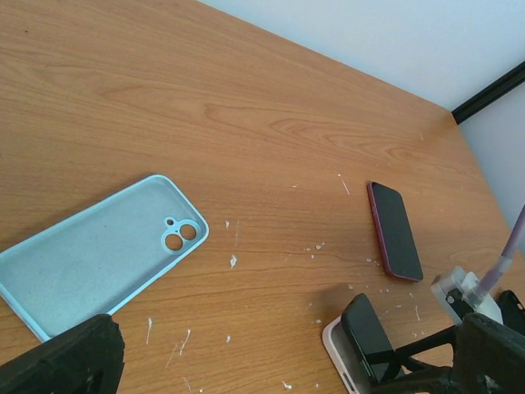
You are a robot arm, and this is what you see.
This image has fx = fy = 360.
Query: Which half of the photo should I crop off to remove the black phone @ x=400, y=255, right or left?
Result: right
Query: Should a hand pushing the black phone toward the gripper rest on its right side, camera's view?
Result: yes
